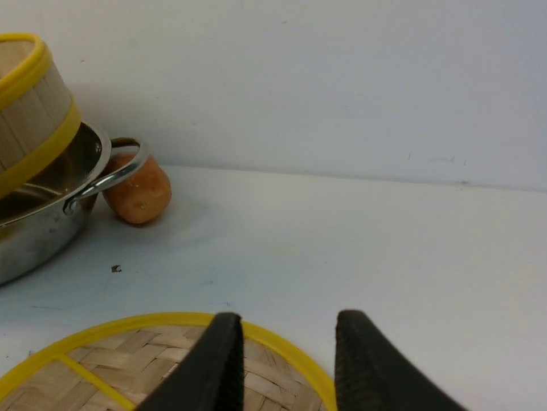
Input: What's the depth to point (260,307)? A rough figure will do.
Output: 38 centimetres
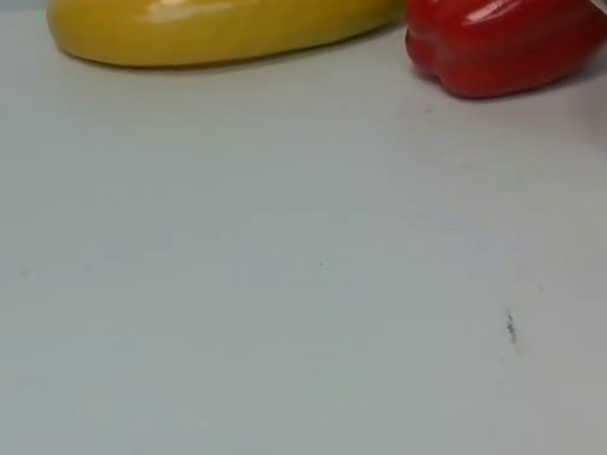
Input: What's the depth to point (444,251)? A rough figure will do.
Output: 39 centimetres
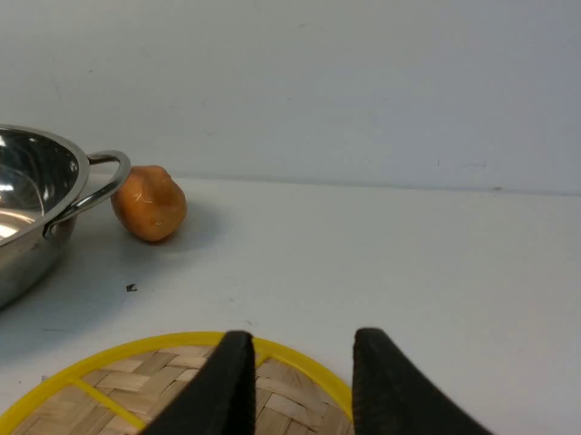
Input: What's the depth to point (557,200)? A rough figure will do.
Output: 56 centimetres
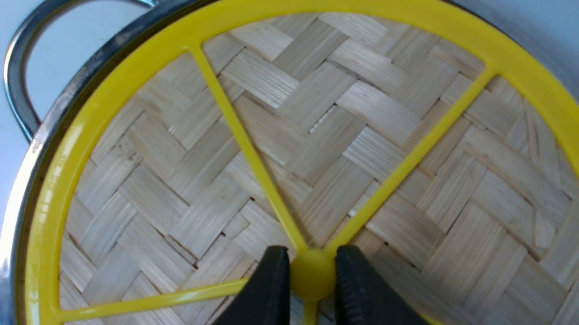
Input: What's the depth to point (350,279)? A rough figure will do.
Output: 9 centimetres
